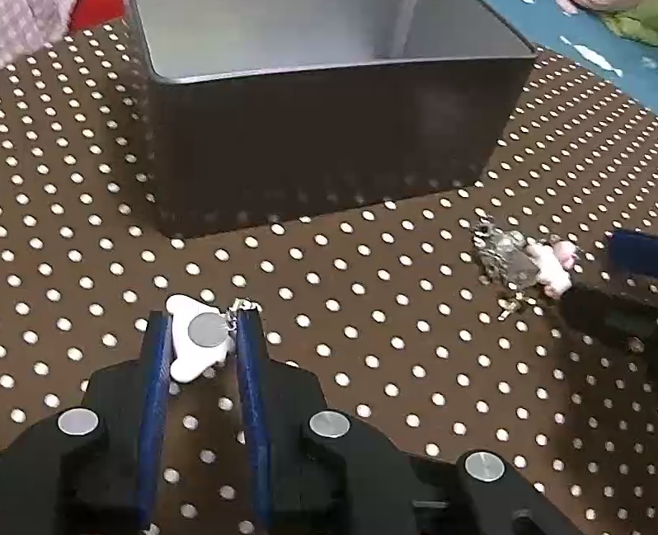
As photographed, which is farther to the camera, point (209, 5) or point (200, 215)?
point (209, 5)

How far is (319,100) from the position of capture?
14.6cm

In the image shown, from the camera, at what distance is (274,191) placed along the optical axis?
0.569ft

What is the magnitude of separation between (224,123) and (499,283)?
0.12 metres

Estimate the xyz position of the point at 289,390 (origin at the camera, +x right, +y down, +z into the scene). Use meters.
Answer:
(-0.007, 0.023, 0.095)

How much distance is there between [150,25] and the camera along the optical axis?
0.631 feet

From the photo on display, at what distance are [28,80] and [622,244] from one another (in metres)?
0.29

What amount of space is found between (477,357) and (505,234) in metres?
0.06

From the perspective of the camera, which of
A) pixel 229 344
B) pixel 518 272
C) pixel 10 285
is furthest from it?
pixel 518 272

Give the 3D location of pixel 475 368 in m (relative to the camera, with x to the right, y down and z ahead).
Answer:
(0.052, 0.036, 0.172)

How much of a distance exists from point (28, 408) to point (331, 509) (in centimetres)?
10.7

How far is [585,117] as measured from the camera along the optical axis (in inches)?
11.14

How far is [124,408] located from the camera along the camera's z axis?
0.08 metres

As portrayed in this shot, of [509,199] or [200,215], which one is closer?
[200,215]

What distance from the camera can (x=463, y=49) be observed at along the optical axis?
20.8 cm

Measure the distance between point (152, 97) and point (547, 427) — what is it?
16.7 centimetres

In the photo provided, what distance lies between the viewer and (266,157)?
158mm

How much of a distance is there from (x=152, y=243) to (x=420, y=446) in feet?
0.38

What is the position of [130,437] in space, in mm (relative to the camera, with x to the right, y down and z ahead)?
(-31, 29, 76)

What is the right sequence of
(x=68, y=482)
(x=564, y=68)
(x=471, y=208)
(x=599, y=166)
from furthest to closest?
(x=564, y=68)
(x=599, y=166)
(x=471, y=208)
(x=68, y=482)

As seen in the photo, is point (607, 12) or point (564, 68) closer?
point (564, 68)

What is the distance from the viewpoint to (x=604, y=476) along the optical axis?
0.511ft

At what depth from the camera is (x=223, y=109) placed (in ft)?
0.44
